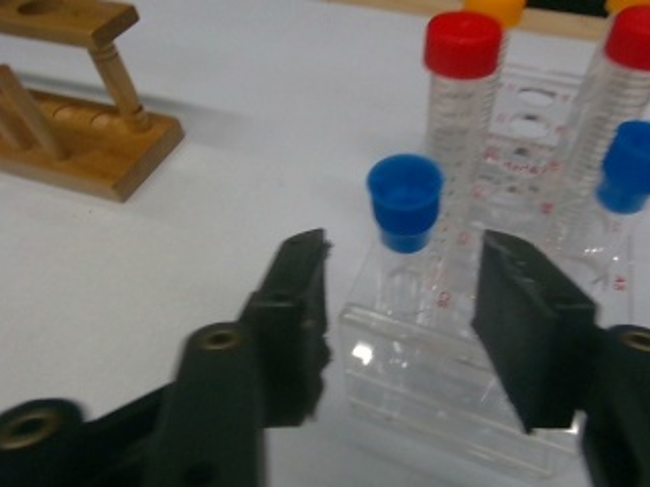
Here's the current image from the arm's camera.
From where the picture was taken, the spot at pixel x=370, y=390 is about 160mm away.
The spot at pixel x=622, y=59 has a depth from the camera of 118mm.
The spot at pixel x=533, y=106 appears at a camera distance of 183mm.
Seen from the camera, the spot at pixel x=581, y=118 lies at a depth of 145mm.
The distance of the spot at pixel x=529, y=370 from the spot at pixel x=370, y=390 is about 93mm.
